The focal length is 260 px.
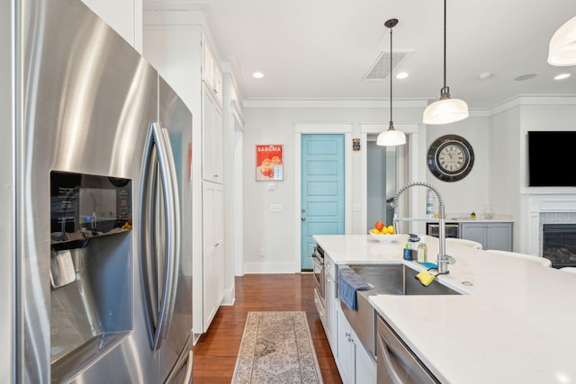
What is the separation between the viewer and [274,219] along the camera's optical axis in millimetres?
4324

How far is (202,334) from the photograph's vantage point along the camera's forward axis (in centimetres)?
236

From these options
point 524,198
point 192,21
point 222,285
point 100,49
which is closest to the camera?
point 100,49

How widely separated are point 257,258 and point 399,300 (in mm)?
3483

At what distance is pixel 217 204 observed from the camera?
9.16ft

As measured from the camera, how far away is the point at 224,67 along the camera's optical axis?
10.1ft

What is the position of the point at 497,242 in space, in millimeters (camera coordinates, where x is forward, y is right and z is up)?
(4250, 3374, -813)

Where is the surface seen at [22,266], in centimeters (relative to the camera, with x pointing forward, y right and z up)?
(43, -43, -12)

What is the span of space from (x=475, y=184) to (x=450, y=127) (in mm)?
1132

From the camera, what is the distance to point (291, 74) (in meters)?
3.41

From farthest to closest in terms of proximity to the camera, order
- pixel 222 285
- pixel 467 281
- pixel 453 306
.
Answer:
pixel 222 285 → pixel 467 281 → pixel 453 306

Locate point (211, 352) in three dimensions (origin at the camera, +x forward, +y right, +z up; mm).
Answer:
(2100, -606, -1283)

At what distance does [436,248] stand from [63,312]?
7.24ft

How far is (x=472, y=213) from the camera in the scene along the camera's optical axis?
4.54m

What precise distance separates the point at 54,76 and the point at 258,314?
107 inches

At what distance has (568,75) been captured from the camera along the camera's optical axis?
3.42m

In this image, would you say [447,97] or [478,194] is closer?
[447,97]

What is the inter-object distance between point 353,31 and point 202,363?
313cm

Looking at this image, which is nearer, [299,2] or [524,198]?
[299,2]

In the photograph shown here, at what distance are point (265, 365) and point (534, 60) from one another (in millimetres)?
4250

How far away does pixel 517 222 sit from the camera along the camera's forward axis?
414 centimetres

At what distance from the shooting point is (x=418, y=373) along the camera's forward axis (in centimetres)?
71

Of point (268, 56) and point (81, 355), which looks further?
point (268, 56)
